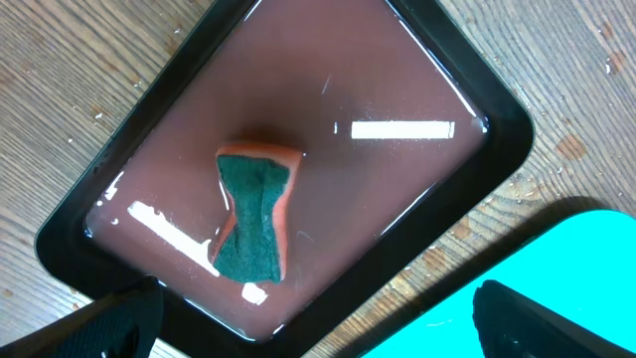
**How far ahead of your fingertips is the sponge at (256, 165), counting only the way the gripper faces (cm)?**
About 10.7 cm, forward only.

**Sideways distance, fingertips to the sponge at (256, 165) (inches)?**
I'd say 1.5 in to the left.

